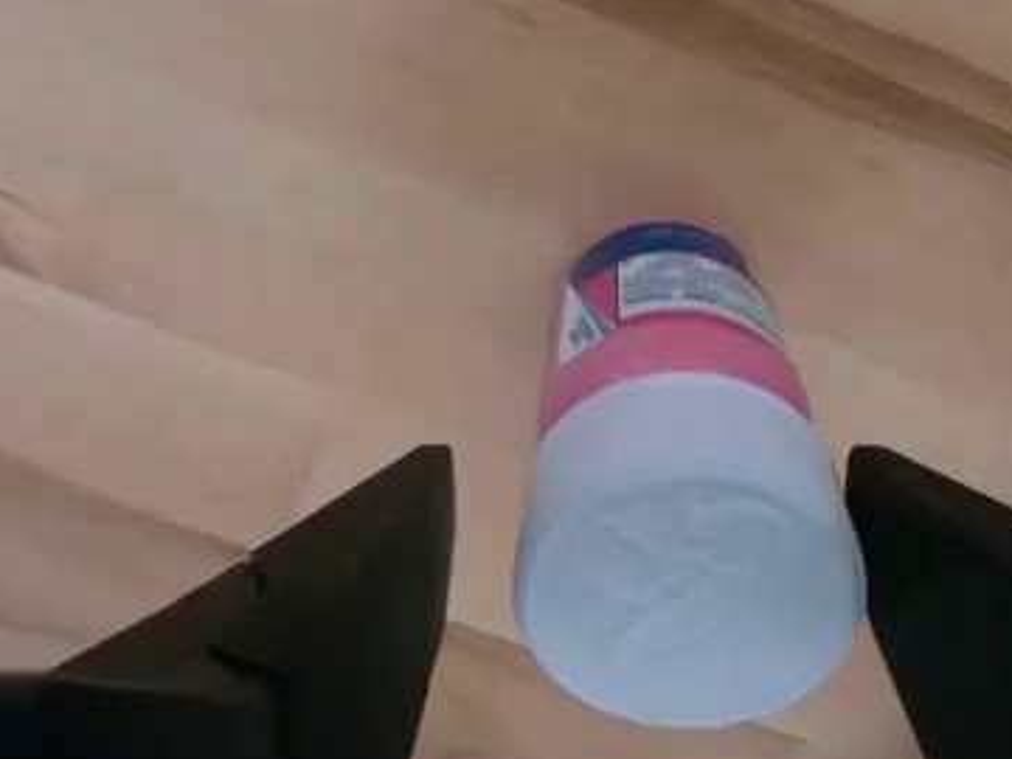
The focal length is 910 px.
**Question:** Is the white cap at x=687, y=549 too wide for the robot's fingers, which open to 90 millimetres? True or false?
**Answer:** False

**Question:** Should the white cap at x=687, y=549 be slid right or left to be centred horizontally, assuming the camera doesn't move?
**Answer:** Left

